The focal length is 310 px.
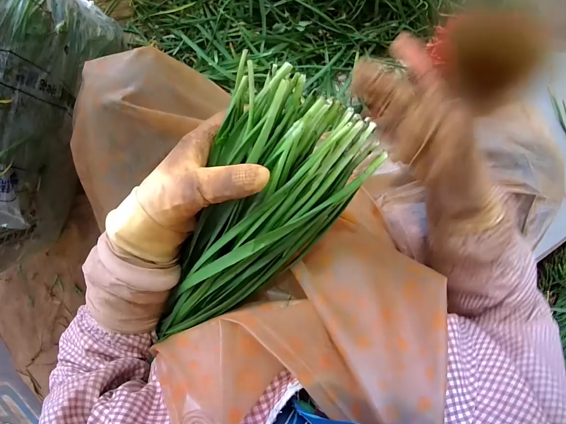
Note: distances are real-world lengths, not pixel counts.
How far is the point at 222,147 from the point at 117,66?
0.13m

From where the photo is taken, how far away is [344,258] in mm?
260

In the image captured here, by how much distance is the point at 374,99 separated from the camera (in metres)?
0.27

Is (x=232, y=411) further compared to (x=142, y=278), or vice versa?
(x=142, y=278)

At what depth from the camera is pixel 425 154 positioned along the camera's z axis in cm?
26.0

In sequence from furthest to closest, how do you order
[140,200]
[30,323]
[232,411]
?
[30,323] > [140,200] > [232,411]

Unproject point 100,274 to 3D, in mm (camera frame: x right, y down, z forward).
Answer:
(-146, 53, 217)

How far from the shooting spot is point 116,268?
8.46 inches

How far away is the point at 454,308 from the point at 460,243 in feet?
0.29

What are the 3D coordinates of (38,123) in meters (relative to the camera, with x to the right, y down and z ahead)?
(-0.339, -0.121, 0.322)

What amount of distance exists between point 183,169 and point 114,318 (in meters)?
0.15

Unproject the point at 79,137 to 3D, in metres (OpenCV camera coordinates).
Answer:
(-0.193, -0.070, 0.244)

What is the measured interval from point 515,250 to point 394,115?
0.598 ft

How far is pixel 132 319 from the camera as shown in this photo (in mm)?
243

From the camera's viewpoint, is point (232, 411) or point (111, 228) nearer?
point (232, 411)

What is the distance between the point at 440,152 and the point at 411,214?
0.539 feet

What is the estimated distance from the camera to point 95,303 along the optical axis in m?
0.23

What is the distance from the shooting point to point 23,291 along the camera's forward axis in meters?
0.64

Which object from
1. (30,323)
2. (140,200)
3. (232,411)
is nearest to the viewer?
(232,411)

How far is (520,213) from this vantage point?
0.29 meters

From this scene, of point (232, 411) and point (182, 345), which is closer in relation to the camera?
point (232, 411)

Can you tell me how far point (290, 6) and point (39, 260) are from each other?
0.87 m

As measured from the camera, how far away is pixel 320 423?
0.459 feet
